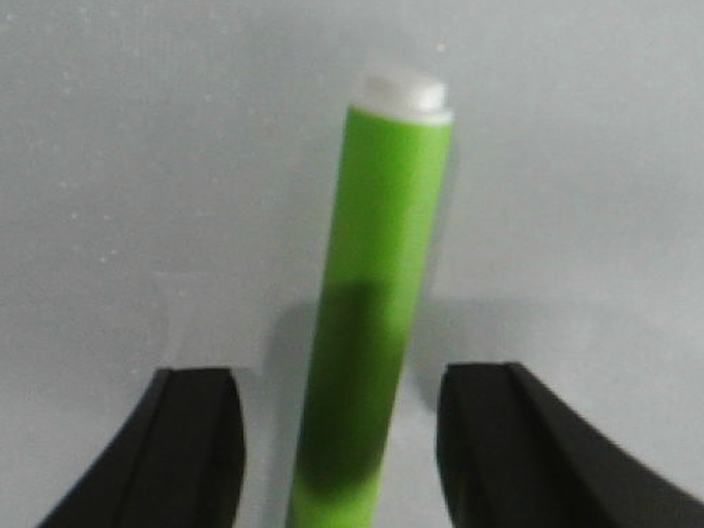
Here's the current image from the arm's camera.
distance point (x=73, y=346) and point (x=585, y=492)
Measure in centimeters. Tell me briefly.
Point (x=73, y=346) and point (x=585, y=492) sit about 8.3 cm from each other.
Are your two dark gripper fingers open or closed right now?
Open, with a gap
Next: point (x=343, y=423) or point (x=585, y=492), which is closer to the camera? Answer in a sentence.
Looking at point (x=343, y=423) and point (x=585, y=492), what sits nearer the lens is point (x=585, y=492).
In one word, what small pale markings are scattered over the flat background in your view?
Specks
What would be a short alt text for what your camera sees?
Green cylinder with white end on grey surface
